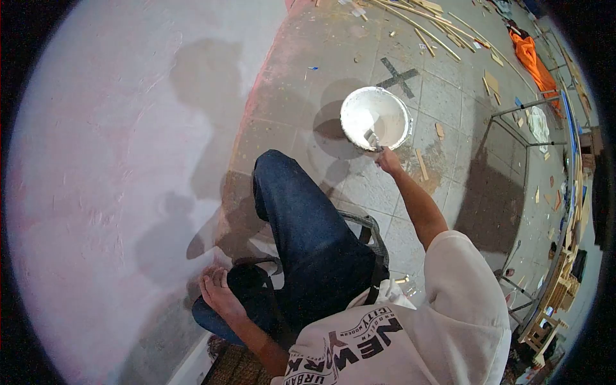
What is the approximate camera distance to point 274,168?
0.467m

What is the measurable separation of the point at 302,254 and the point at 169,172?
55.5 centimetres

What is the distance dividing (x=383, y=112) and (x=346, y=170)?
35.4 centimetres

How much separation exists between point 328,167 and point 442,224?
678 mm

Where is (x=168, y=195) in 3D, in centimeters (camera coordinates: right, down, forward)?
(-53.5, -1.7, 61.8)

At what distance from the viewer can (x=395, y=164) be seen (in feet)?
1.939

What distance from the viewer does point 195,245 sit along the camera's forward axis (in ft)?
2.803

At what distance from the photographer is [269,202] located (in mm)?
474

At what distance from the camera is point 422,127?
2.969 feet

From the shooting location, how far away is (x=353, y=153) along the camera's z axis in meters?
0.949

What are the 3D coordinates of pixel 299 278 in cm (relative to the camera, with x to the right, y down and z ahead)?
(-2.0, 19.2, 45.8)

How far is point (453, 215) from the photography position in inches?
36.04

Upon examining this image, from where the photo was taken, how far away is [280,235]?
0.487 meters

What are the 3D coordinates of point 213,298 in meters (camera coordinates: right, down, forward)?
(-0.228, 0.236, 0.392)

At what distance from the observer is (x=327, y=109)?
944 millimetres

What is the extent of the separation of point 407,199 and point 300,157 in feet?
2.072

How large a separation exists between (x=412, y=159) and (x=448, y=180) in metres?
0.273

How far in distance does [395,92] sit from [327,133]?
1.522 feet
